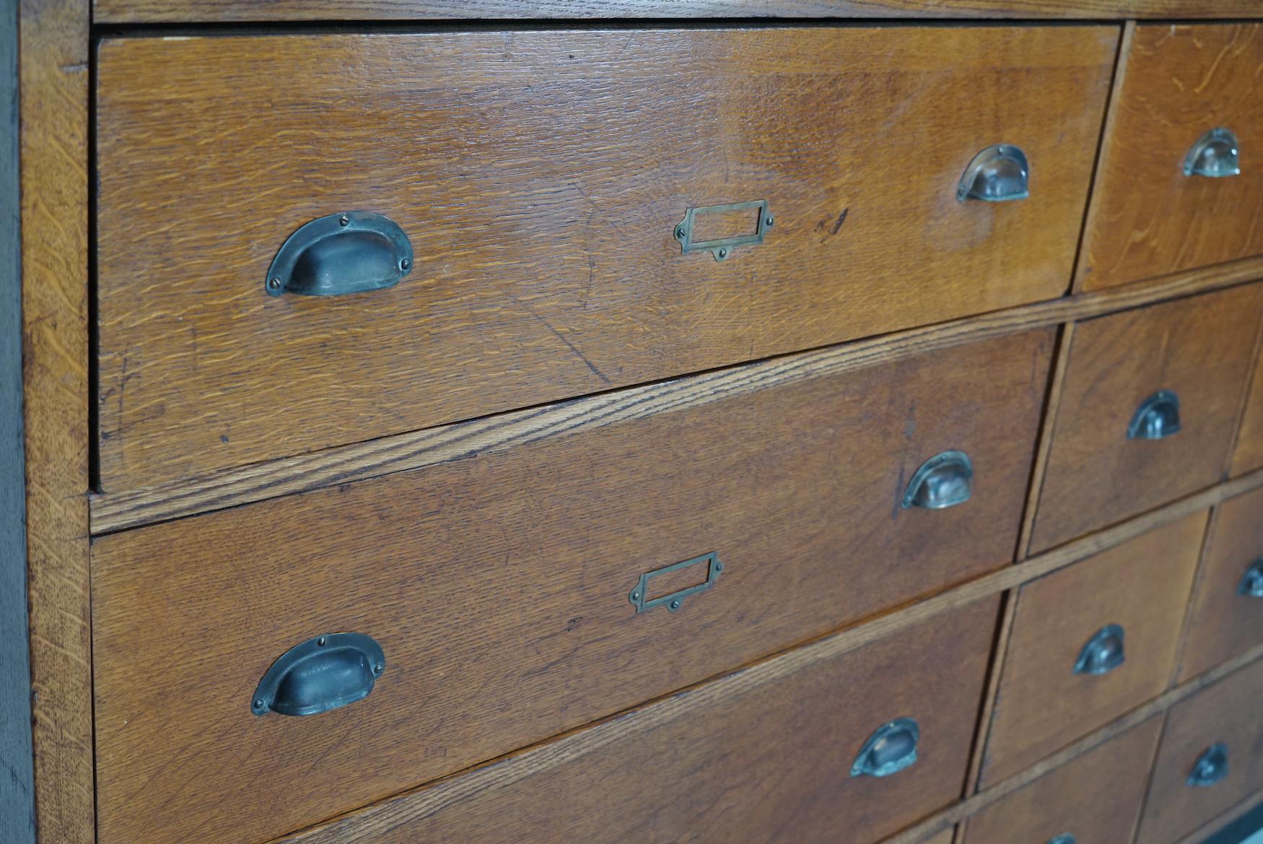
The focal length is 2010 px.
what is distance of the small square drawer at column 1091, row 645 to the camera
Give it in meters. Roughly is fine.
The small square drawer at column 1091, row 645 sits about 2.0 m away.
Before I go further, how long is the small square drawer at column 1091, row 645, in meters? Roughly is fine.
Roughly 0.3 m at its longest.
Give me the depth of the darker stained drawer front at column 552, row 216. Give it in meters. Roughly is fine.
Roughly 1.3 m from the viewpoint.
